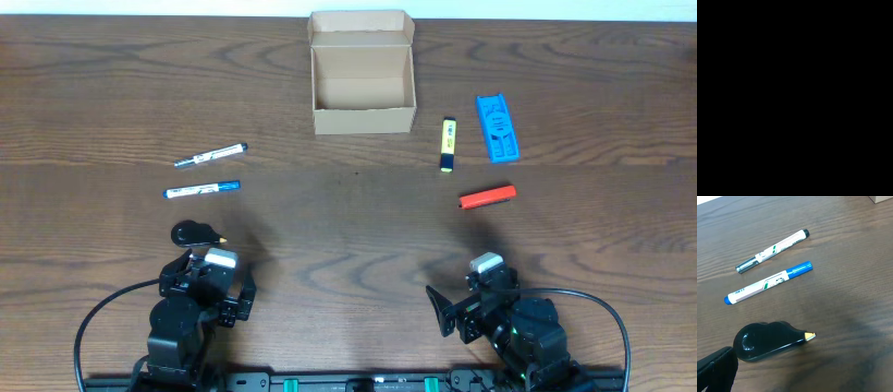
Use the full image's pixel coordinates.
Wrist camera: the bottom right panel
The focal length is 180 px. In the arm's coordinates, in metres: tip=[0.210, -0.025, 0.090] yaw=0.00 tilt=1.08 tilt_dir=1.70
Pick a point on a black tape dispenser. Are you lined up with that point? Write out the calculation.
Black tape dispenser: pixel (768, 340)
Spot straight below the gripper: (837, 384)
Offset right in the picture ≈ -0.076 m
Offset up in the picture ≈ 0.045 m
Picture right, in the arm's axes = (cos(yaw), sin(yaw)) = (cos(0.00), sin(0.00)) = (1.000, 0.000)
Picture up, in the arm's axes = (-sin(yaw), cos(yaw)) = (0.000, 1.000)
Move = offset right × picture right + offset up × picture up = -0.076 × (1.000, 0.000) + 0.045 × (0.000, 1.000) = (-0.076, 0.045) m
New position = tip + move = (0.210, -0.025) + (-0.076, 0.045) = (0.134, 0.020) m
Length of the move = √((-0.076)² + 0.045²) = 0.088 m
Lined up (within 0.02 m)? 0.088 ≥ 0.02, so no
